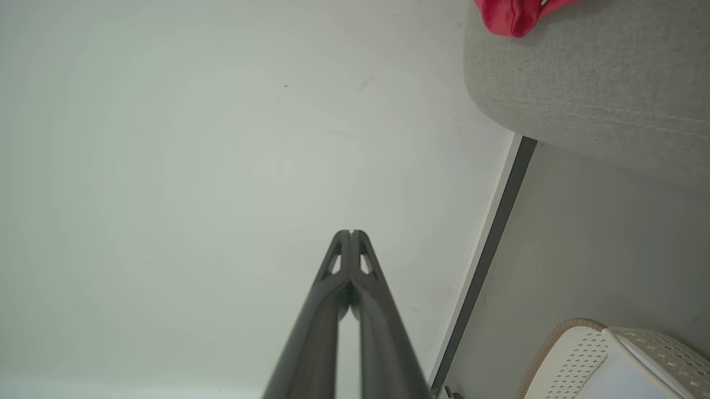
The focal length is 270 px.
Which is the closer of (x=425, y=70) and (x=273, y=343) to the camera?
(x=425, y=70)

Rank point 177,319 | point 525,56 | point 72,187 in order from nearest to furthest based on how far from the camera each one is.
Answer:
point 525,56
point 72,187
point 177,319

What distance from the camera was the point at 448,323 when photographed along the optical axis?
0.877 metres

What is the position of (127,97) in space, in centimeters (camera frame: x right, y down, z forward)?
(-46.6, -25.8, 54.7)

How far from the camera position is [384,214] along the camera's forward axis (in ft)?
2.284

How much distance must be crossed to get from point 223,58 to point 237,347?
821mm

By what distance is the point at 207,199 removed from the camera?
657 mm

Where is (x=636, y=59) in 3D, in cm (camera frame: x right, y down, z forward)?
(15.8, -9.0, 13.7)

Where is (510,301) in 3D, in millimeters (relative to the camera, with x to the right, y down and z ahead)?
(426, 215, 712)

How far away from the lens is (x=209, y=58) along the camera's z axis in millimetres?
528

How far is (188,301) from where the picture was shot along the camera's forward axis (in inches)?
31.07

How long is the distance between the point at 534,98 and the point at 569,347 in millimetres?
376

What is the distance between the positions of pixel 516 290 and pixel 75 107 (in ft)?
3.632

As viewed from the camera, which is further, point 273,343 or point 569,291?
point 273,343

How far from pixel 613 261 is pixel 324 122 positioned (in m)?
0.612

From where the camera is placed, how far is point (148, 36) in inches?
19.80

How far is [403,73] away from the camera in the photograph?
1.831 ft

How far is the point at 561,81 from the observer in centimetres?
19.5

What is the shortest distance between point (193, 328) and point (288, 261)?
0.396 meters

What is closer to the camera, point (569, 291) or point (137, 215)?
point (569, 291)

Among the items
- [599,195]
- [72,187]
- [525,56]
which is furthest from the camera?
[72,187]

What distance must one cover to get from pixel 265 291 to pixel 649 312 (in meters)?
0.820

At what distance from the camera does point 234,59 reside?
532 millimetres
